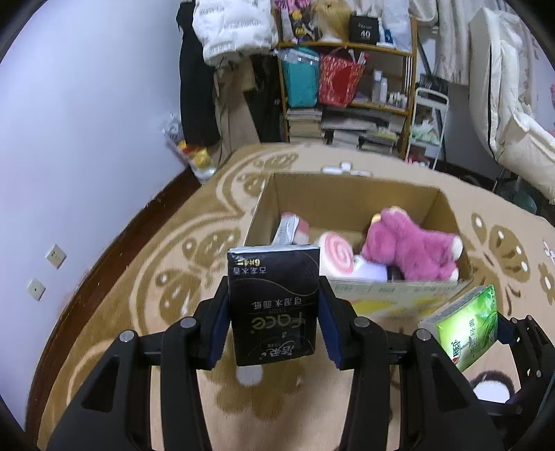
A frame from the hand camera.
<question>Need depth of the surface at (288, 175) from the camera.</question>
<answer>Approximately 275 mm.</answer>
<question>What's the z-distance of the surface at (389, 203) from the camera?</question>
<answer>Approximately 271 mm.</answer>
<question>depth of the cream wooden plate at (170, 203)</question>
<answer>I'd need a view that shows the cream wooden plate, and this one doesn't.</answer>
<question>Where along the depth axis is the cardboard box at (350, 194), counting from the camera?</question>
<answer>Approximately 277 mm.</answer>
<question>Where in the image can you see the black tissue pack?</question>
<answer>(274, 302)</answer>
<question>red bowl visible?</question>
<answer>No.</answer>
